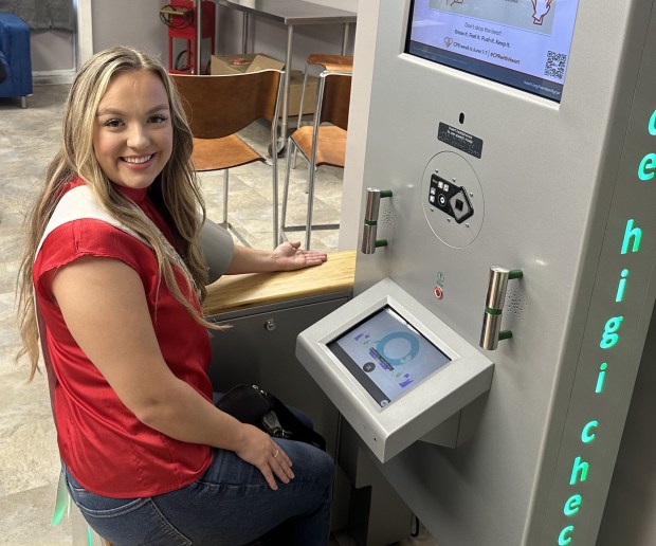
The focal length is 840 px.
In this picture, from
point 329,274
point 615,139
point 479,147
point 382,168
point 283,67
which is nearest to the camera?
point 615,139

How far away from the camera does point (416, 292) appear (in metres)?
1.41

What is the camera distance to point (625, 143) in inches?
38.7

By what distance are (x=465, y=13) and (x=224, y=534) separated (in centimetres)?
91

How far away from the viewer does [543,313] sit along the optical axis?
112cm

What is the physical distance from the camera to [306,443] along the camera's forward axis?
4.94 ft

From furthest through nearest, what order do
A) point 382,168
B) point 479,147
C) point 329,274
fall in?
point 329,274 > point 382,168 > point 479,147

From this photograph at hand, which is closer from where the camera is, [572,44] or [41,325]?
[572,44]

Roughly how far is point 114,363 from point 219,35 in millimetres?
6012

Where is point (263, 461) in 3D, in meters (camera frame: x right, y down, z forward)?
(-0.11, 0.31, 1.38)

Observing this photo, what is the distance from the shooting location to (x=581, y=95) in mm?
992

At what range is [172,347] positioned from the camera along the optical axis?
135 cm

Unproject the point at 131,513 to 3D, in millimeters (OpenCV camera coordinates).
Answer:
(-307, 376, 1310)

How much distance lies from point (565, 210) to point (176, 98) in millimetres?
687

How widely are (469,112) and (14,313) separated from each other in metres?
2.32

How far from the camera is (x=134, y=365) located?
1222 mm

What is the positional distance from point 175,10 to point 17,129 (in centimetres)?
159

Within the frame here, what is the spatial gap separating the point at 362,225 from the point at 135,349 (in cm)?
51

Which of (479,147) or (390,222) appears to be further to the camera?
(390,222)

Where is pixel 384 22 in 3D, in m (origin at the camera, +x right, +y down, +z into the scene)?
(0.09, -0.40, 1.35)

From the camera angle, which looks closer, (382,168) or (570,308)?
(570,308)

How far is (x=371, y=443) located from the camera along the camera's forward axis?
1.30 metres

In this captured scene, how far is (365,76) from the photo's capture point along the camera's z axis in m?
1.95
